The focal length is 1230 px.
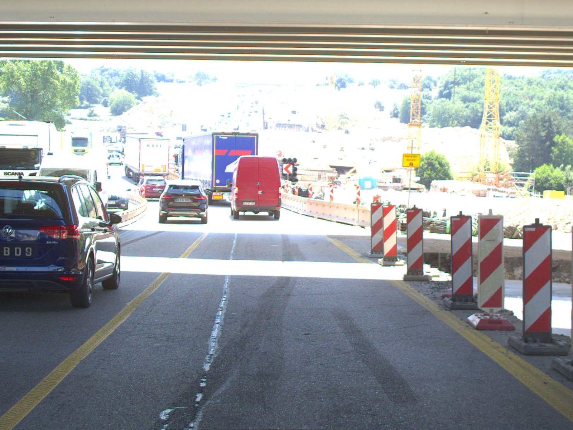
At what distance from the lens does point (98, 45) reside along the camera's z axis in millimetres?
37552

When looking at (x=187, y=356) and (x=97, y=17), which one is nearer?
(x=187, y=356)

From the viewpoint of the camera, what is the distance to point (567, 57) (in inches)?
1443

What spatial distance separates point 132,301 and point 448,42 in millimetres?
19256

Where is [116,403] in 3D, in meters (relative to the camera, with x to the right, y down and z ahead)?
(-1.22, 1.34, 8.79)

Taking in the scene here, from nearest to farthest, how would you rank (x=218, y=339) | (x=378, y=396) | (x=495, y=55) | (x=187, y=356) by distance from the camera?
(x=378, y=396)
(x=187, y=356)
(x=218, y=339)
(x=495, y=55)

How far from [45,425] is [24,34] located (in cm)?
3006

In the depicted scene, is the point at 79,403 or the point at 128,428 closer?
the point at 128,428

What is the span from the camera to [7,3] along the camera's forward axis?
32465 millimetres

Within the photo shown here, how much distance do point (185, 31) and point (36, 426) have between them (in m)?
26.2

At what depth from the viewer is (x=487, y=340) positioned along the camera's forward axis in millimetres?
12854

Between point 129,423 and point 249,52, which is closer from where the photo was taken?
point 129,423

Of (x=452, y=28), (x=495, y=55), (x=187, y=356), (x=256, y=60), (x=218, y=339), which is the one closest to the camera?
(x=187, y=356)

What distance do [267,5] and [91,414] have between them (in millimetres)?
23485

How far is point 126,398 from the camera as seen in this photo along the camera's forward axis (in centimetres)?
905

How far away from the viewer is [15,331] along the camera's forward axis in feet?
42.3

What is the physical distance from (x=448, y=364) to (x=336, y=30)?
883 inches

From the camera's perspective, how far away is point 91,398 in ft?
29.6

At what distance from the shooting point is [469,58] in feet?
122

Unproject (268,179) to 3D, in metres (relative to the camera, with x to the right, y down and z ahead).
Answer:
(-0.74, -1.44, 49.76)

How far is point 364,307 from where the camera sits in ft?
53.4

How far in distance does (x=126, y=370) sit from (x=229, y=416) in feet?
7.31

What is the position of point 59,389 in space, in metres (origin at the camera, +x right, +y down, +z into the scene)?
(-1.73, 1.32, 9.36)
